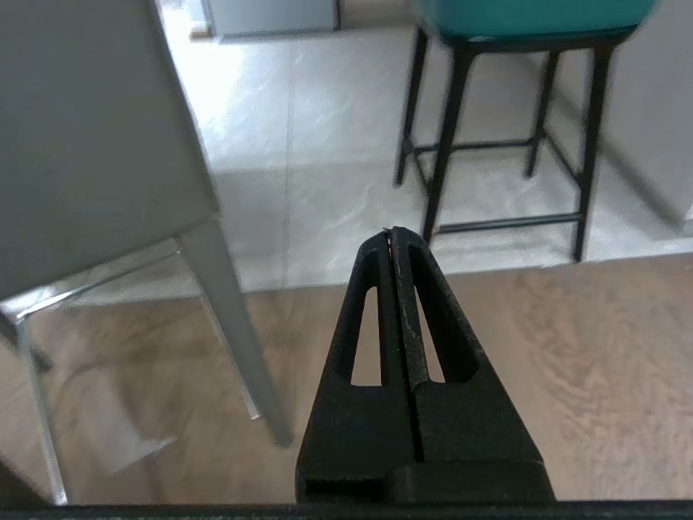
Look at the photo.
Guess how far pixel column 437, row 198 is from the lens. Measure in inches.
Estimated at 40.0 inches.

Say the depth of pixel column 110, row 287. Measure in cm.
Approximately 116.9 centimetres.

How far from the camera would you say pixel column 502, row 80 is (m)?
It's about 1.891 metres away.

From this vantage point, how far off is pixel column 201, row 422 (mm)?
Somewhere near 906 millimetres.

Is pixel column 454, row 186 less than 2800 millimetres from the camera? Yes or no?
Yes.

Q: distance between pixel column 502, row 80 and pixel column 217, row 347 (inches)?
Just about 61.7 inches.

